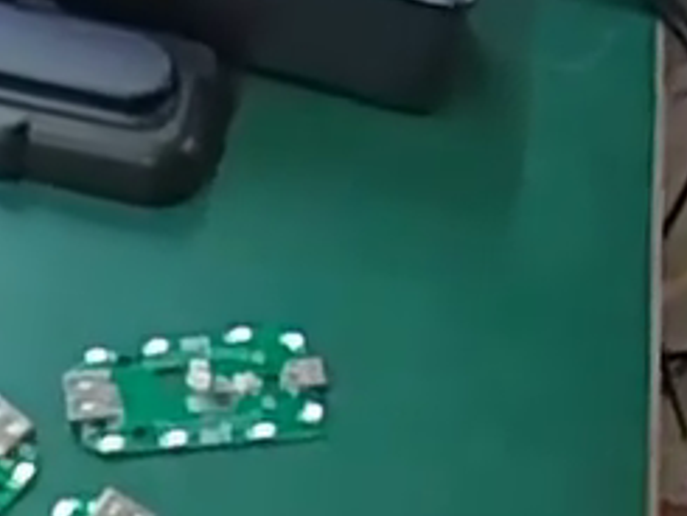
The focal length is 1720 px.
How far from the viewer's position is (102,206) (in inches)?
18.19

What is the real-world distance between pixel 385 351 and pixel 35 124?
111mm

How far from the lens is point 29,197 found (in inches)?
18.09

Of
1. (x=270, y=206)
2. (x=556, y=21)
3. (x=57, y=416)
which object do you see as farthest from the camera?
(x=556, y=21)

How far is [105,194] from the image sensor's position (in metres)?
0.463

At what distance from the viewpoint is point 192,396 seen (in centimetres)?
43.1

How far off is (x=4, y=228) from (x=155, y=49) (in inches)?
2.49

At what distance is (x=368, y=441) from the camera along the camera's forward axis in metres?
0.437

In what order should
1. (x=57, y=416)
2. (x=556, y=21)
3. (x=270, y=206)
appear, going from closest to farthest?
(x=57, y=416), (x=270, y=206), (x=556, y=21)

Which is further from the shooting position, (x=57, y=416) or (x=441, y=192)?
(x=441, y=192)

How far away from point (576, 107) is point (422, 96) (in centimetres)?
4.6

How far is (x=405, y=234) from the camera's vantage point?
46.9 cm

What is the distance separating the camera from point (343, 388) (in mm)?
440

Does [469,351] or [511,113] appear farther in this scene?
[511,113]

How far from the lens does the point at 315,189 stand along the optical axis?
0.474m

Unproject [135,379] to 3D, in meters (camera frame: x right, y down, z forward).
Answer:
(-0.052, 0.031, 0.432)

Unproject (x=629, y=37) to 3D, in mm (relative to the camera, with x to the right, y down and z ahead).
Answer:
(86, -66, 522)

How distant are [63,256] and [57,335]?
0.026 meters

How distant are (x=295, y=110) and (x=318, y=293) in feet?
0.213

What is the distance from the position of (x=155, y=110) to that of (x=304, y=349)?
2.98 inches

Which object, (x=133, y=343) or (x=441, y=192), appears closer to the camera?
(x=133, y=343)

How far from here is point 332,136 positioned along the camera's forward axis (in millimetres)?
488

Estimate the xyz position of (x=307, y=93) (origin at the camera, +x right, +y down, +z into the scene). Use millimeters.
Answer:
(-10, -47, 492)
